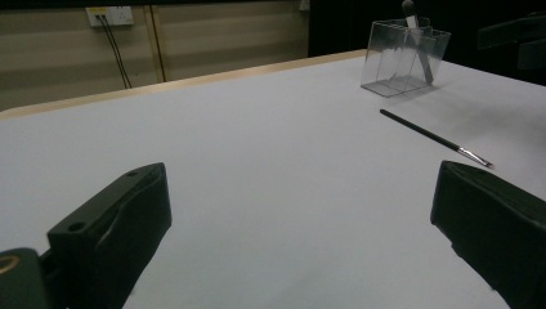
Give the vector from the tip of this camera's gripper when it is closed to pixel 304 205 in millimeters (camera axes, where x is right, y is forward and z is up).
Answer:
(17, 125, -36)

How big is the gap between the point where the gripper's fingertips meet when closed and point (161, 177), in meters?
0.05

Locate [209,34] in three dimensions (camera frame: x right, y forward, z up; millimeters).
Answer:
(-349, 1511, 656)

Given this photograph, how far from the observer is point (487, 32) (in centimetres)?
30.6

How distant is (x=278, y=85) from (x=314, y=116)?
112mm

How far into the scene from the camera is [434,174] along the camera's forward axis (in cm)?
28.0

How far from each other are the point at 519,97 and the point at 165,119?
55.1 centimetres

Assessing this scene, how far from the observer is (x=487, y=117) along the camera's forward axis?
1.281ft

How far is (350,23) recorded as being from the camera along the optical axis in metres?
1.30

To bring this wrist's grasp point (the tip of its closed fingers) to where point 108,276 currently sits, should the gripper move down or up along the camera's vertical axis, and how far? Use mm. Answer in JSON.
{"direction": "down", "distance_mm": 20}

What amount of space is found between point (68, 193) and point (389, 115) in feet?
1.22

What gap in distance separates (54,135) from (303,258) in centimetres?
30.6

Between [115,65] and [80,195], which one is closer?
[80,195]

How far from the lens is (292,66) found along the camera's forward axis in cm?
61.4

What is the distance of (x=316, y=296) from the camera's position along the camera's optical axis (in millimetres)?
174

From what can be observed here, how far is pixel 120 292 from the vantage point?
0.07 metres

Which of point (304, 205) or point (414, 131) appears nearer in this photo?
point (304, 205)

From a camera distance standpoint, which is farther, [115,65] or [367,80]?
[115,65]

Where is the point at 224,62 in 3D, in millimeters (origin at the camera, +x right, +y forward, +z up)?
(-287, 1642, 544)

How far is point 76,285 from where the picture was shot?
59 mm

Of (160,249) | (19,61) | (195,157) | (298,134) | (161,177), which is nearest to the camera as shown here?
(161,177)

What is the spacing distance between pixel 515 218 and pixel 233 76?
535 mm

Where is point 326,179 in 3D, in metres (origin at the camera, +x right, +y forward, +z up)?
(0.050, 0.267, -0.024)

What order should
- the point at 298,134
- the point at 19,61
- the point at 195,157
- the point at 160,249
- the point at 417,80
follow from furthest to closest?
the point at 19,61, the point at 417,80, the point at 298,134, the point at 195,157, the point at 160,249

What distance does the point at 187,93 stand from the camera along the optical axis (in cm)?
41.7

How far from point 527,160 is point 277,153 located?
27.7 centimetres

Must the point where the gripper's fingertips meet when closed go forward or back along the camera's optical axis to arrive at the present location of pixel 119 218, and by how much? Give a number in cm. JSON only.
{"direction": "back", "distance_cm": 4.7}
